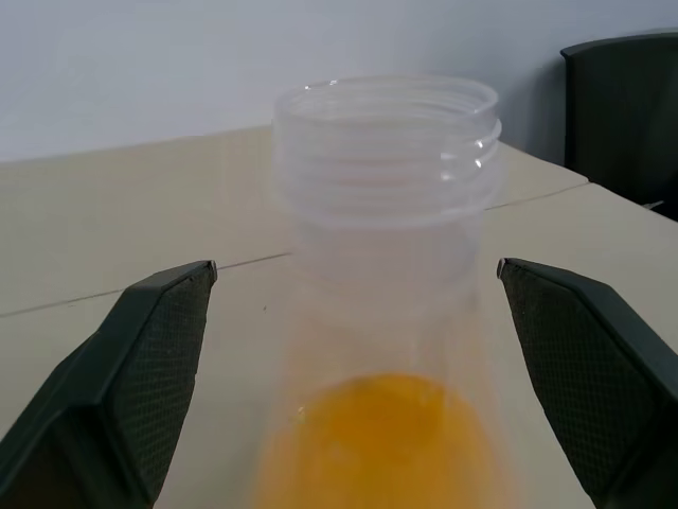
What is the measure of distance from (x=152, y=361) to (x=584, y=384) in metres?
0.07

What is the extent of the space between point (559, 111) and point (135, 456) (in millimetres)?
966

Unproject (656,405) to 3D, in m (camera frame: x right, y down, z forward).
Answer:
(0.044, 0.021, 0.056)

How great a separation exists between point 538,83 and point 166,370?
914 millimetres

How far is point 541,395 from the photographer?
0.267ft

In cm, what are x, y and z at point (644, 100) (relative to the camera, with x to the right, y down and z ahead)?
(58.2, -28.7, 77.4)

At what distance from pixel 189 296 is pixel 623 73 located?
0.95 meters

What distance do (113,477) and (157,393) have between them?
0.041ft

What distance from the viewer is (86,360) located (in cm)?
5.9

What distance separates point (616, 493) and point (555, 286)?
0.03 metres

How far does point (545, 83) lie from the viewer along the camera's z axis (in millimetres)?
804

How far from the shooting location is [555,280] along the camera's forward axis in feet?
0.26

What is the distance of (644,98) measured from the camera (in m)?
0.77

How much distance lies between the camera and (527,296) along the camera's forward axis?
0.09 m

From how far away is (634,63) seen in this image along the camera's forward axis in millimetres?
759

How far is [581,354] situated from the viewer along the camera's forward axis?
0.228ft

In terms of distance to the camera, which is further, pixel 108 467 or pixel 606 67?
pixel 606 67

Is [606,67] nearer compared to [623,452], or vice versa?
[623,452]

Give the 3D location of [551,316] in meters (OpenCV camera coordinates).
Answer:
(0.041, 0.012, 0.079)

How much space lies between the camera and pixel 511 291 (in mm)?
98
